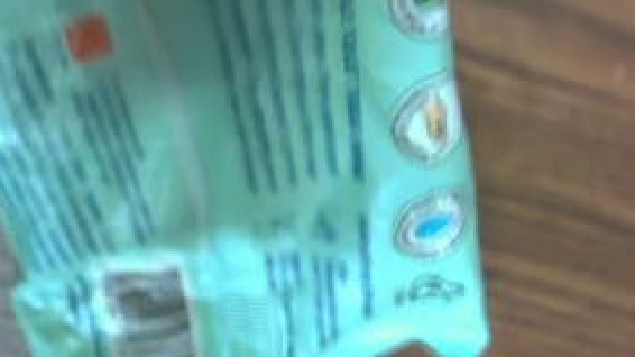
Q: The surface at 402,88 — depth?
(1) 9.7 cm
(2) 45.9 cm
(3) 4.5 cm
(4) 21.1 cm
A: 1
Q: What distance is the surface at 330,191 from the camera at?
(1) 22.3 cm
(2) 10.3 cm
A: 2
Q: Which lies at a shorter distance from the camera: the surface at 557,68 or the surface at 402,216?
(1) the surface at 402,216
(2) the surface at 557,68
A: 1
